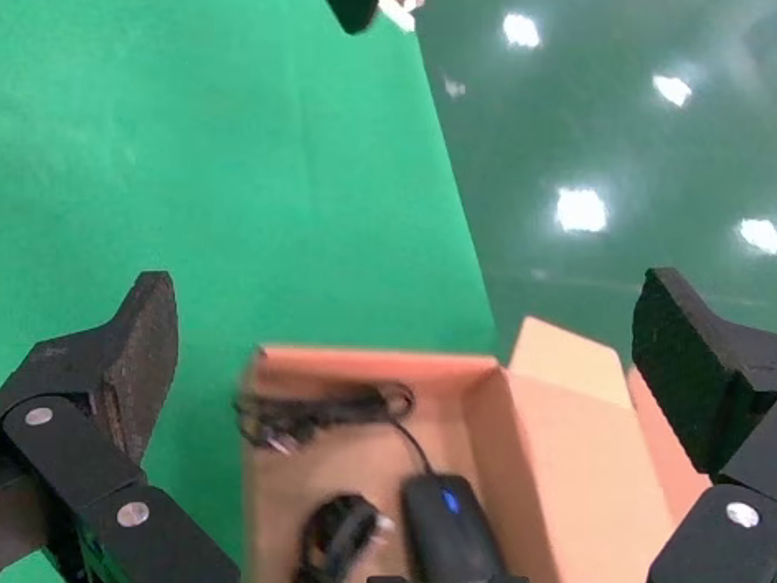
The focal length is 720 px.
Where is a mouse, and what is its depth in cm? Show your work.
Pixel: (454, 530)
Endpoints: (409, 544), (485, 516)
Apparent span = √((485 − 409)² + (544 − 516)²) = 81 px
Actual span ≈ 5.4 cm
Depth = focal length × actual span ÷ apparent span = 720 × 5.4 ÷ 81 = 48.0 cm
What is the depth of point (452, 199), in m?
0.66
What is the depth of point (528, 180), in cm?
170.1
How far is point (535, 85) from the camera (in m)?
1.92
